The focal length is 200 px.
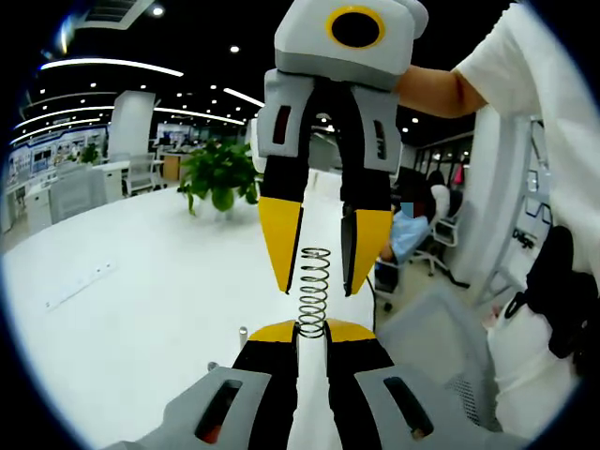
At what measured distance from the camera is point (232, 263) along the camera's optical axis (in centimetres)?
47.0

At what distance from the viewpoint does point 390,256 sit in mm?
985

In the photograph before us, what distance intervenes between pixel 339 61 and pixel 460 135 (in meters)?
5.155

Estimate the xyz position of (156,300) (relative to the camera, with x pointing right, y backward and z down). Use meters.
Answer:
(-0.297, -0.286, 0.141)

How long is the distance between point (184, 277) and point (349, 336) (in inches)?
16.50

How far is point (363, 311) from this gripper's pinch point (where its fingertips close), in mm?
322

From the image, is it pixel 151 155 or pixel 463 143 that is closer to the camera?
pixel 151 155

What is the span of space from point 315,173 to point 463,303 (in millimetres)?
1494

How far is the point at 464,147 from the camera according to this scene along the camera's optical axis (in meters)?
3.121

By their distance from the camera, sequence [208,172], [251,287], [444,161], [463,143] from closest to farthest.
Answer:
[251,287] → [208,172] → [463,143] → [444,161]

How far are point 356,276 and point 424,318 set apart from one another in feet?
0.859

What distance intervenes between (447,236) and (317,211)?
197.9 centimetres

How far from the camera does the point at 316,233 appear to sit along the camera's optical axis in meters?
0.747

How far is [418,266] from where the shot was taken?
2.299 meters

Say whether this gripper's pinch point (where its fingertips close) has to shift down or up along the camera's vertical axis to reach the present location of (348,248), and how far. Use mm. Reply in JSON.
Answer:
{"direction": "up", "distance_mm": 48}

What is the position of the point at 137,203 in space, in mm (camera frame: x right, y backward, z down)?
(-825, -693, -118)

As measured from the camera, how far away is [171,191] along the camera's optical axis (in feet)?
3.111

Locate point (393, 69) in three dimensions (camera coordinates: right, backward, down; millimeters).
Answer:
(50, -81, -93)

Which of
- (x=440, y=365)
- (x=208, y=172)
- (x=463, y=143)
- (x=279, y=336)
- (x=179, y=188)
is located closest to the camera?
(x=279, y=336)

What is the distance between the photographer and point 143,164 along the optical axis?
206.6 centimetres

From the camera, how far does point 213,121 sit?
200.33 inches

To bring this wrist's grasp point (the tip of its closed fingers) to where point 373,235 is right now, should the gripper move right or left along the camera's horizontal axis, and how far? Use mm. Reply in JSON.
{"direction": "right", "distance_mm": 30}

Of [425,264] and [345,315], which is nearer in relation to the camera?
[345,315]

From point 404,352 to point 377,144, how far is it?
0.315 metres

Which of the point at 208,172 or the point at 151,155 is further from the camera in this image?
the point at 151,155

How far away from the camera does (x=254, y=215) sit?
824 millimetres

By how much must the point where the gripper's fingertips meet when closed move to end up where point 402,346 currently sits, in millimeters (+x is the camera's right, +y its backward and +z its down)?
(155, -148, 139)
